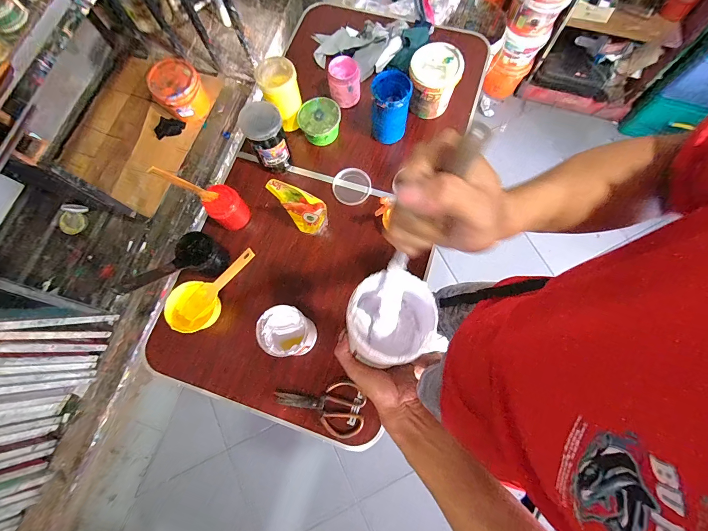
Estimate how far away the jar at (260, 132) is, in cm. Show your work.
Opposite edges: (246, 104), (286, 169)
Real span ~ 18.9 cm
Apparent span = sqrt((286 - 246)**2 + (169 - 104)**2) = 76 px
Focal length ~ 320 px
Distance from the camera = focal length * real span / apparent span = 320 * 18.9 / 76 = 79.6 cm
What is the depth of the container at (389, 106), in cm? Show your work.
Opposite edges: (390, 69), (390, 145)
Real span ~ 19.5 cm
Apparent span = 145 - 69 = 76 px
Distance from the camera = focal length * real span / apparent span = 320 * 19.5 / 76 = 82.1 cm
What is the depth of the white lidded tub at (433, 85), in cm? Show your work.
Opposite edges: (435, 41), (435, 118)
Real span ~ 20.2 cm
Apparent span = 118 - 41 = 77 px
Distance from the camera = focal length * real span / apparent span = 320 * 20.2 / 77 = 83.9 cm
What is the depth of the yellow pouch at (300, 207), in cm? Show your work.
Opposite edges: (274, 179), (318, 233)
Real span ~ 16.1 cm
Apparent span = sqrt((318 - 274)**2 + (233 - 179)**2) = 70 px
Distance from the camera = focal length * real span / apparent span = 320 * 16.1 / 70 = 73.6 cm
